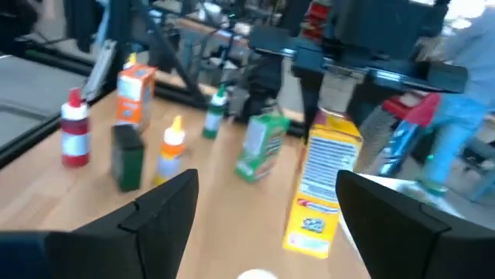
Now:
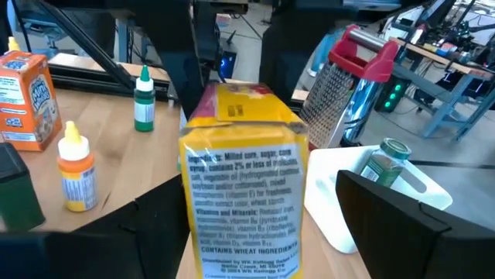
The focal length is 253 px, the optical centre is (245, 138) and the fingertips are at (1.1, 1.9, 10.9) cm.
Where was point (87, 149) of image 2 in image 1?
[182, 139]
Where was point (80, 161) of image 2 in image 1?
[175, 146]
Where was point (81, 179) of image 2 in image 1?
[172, 161]
